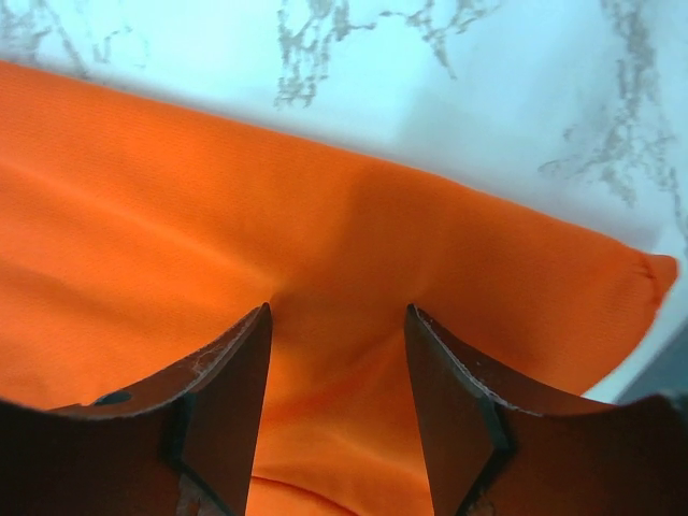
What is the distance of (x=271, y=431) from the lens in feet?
0.540

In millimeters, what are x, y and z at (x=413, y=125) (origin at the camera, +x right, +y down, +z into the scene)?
(23, -43, 136)

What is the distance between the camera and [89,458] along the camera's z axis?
0.049m

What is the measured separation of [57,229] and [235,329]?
0.085 meters

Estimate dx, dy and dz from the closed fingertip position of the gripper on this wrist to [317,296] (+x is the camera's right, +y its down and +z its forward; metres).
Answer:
(-0.007, -0.007, 0.002)

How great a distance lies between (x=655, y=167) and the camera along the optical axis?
134 mm

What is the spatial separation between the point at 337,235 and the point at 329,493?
0.109 meters

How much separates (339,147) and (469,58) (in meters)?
0.049

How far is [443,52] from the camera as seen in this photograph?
0.129 meters

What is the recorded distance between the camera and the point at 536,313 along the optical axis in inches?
5.64

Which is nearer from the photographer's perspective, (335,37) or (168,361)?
(335,37)

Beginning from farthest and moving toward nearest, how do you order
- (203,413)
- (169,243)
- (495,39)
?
(169,243), (495,39), (203,413)

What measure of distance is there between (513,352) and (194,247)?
0.120 meters

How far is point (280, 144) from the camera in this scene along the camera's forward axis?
13.7cm

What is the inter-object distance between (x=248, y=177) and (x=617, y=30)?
0.121 metres

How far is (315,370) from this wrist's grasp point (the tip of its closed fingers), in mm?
26

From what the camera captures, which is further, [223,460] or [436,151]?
[436,151]

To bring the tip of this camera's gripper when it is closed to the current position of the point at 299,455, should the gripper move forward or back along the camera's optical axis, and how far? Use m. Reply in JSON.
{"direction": "forward", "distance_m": 0.019}

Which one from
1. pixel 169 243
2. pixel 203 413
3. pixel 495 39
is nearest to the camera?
pixel 203 413

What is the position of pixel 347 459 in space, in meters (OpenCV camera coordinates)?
(0.002, 0.080, 0.168)

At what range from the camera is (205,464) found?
0.080 meters

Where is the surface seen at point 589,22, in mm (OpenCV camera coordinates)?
(74, -71, 124)

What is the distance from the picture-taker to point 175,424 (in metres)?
0.066

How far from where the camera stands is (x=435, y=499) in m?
0.107

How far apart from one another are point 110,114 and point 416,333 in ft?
0.400

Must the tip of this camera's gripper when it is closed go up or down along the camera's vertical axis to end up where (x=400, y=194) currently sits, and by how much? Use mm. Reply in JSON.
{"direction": "up", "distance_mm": 42}

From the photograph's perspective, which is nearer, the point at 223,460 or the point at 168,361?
the point at 223,460
